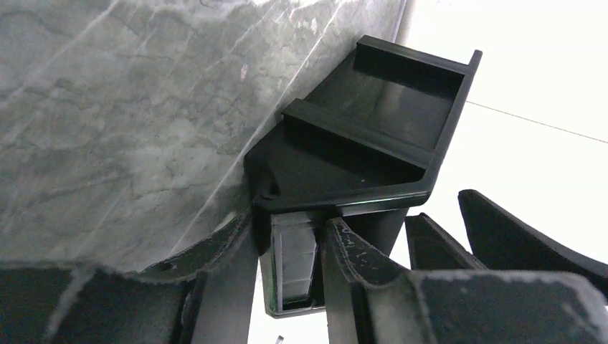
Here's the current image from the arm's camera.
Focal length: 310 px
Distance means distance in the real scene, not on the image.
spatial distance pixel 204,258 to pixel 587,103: 63.2cm
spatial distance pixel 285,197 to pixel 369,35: 17.1cm
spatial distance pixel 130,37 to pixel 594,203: 64.4cm
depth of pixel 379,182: 13.6cm
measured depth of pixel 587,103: 48.1cm
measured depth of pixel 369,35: 23.7cm
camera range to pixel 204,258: 8.3cm
